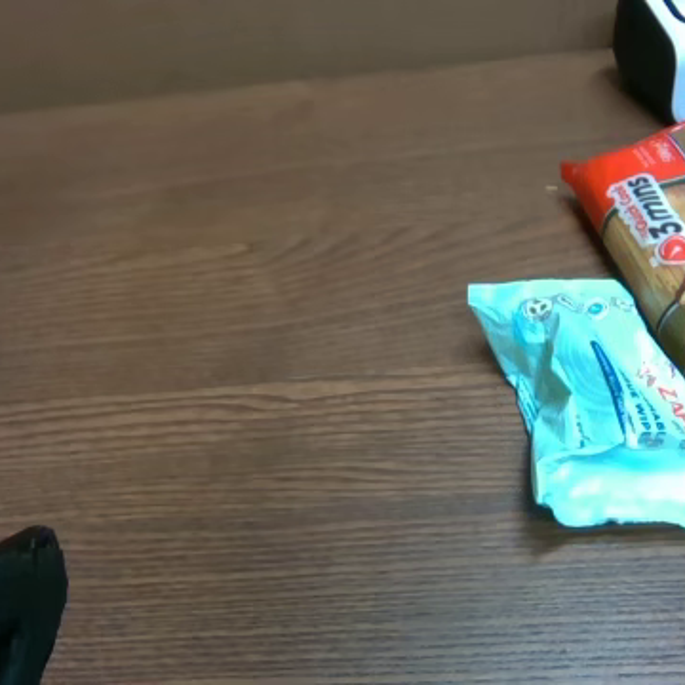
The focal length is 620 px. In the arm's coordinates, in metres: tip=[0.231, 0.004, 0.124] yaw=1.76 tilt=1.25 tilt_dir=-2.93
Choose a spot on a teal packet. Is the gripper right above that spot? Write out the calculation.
Teal packet: pixel (602, 398)
Spot straight below the gripper: below the image
Error right in the image ~ 0.082 m
Error up in the image ~ 0.116 m
Image right, in the arm's axes = (cos(yaw), sin(yaw)) = (cos(1.76), sin(1.76)) = (-0.188, 0.982)
Image up, in the arm's axes = (-sin(yaw), cos(yaw)) = (-0.982, -0.188)
Move = error right * image right + error up * image up = 0.082 * (-0.188, 0.982) + 0.116 * (-0.982, -0.188) = (-0.129, 0.059) m
Goal = tip + move = (0.231, 0.004) + (-0.129, 0.059) = (0.102, 0.063) m
Distance to move = sqrt((-0.129)**2 + 0.059**2) = 0.142 m
Lined up (within 0.02 m)? 0.142 >= 0.02, so no
